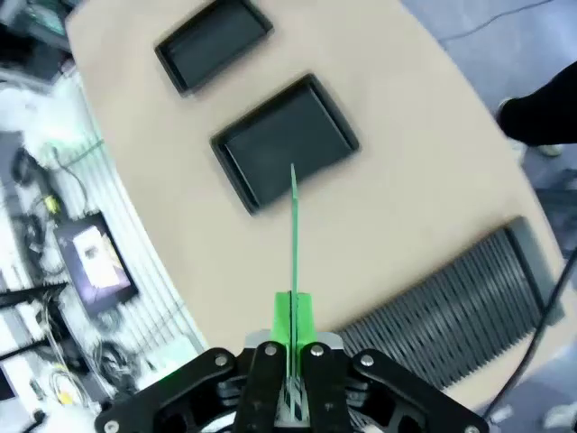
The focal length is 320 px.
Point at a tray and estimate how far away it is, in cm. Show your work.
Position in the image: (299, 128)
Endpoints: (227, 176), (337, 109)
Span in the image = √((337 - 227)² + (176 - 109)²) = 129 px
Physical span ≈ 19.0 cm
Distance from the camera = focal length × physical span / span in the image = 320 × 19.0 / 129 = 47.1 cm
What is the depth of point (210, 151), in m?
0.512
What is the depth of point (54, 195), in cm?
77.1
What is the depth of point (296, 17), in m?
0.466
